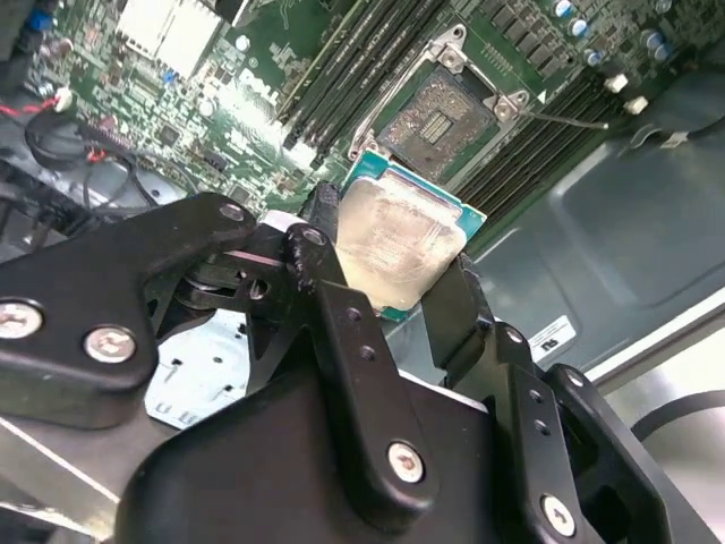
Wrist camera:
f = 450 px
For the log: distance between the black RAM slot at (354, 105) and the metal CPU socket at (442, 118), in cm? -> 5.5 centimeters.
